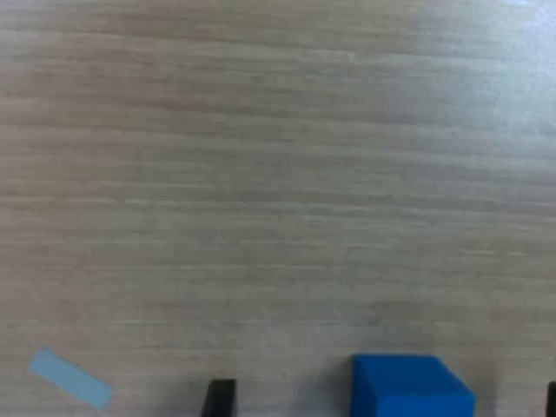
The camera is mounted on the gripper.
the light blue tape strip at (62, 373) length = 23 mm
